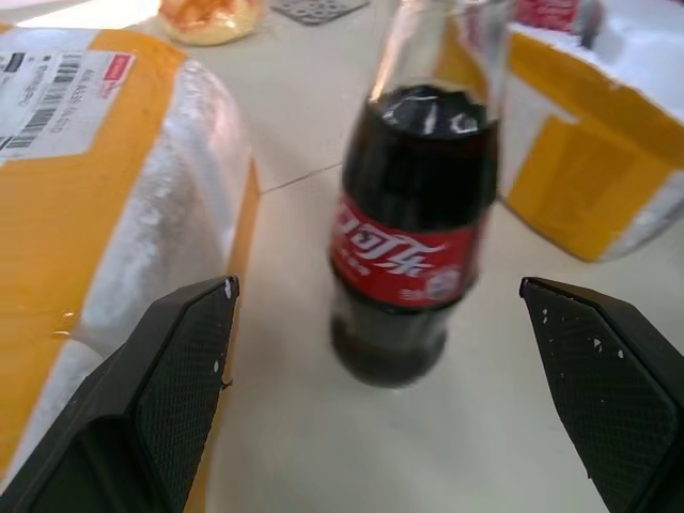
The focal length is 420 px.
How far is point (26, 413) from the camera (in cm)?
10.1
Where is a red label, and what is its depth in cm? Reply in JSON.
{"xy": [400, 267], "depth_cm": 13.6}
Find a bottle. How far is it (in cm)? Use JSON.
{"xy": [419, 173], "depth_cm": 11.7}
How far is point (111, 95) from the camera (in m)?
0.180
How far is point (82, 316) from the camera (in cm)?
11.7
